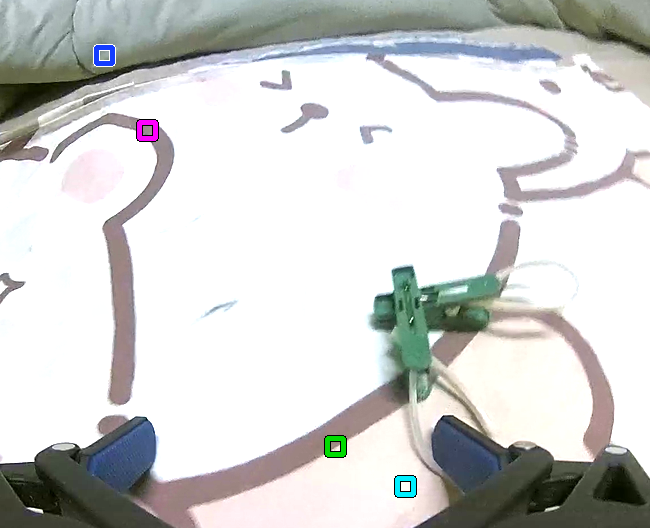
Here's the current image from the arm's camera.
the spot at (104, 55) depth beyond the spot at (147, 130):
14.1 cm.
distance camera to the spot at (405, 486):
12.9 cm.
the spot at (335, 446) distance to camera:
14.0 cm.
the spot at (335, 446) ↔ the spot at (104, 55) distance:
47.6 cm.
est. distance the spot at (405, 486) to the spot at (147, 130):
25.5 cm.
